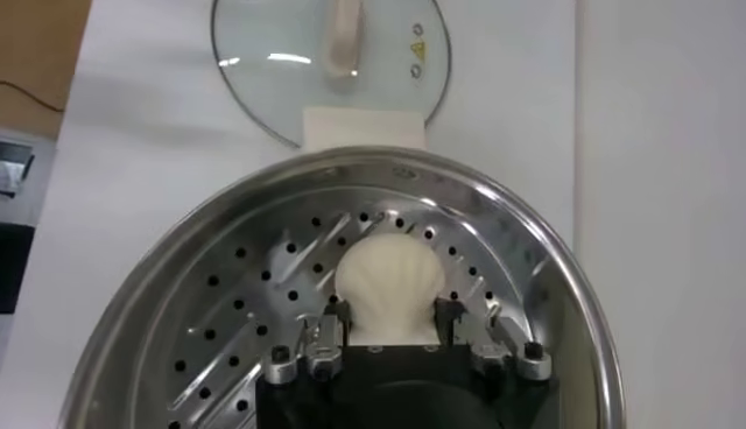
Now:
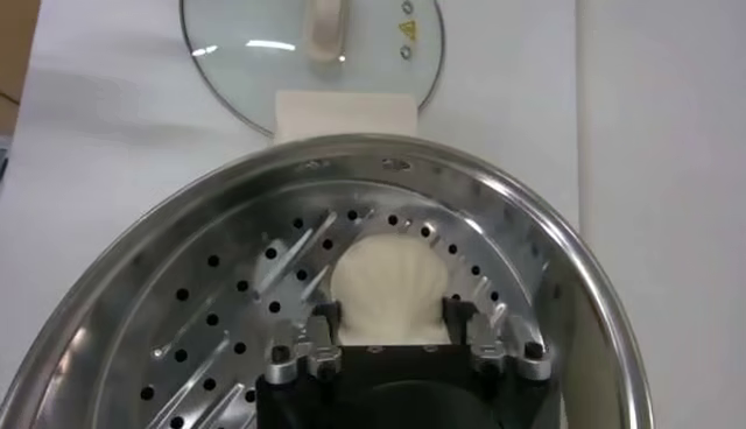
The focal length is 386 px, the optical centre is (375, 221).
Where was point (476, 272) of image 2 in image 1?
[473, 272]
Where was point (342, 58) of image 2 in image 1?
[354, 73]
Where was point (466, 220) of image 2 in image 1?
[465, 225]
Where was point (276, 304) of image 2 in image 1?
[295, 293]
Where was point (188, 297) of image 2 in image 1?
[218, 283]
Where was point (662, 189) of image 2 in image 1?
[653, 205]
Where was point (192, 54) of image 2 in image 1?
[219, 64]
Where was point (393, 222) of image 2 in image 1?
[400, 224]
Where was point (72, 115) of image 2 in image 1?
[110, 119]
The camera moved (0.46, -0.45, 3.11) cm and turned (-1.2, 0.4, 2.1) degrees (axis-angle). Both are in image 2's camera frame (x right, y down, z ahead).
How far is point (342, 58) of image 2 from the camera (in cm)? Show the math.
In image 1: (354, 73)
Lens distortion: small
With the camera's turn undone = (354, 73) rotated by (1.2, -0.4, -2.1) degrees = (346, 65)
Disparity in y = 65 - 58 = 7 px, too small to triangulate
Depth ≈ 41.5 cm
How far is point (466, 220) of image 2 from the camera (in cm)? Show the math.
In image 1: (465, 225)
Lens distortion: small
With the camera's turn undone = (465, 225) rotated by (1.2, -0.4, -2.1) degrees = (462, 214)
Disparity in y = 214 - 220 = -6 px, too small to triangulate
Depth ≈ 26.3 cm
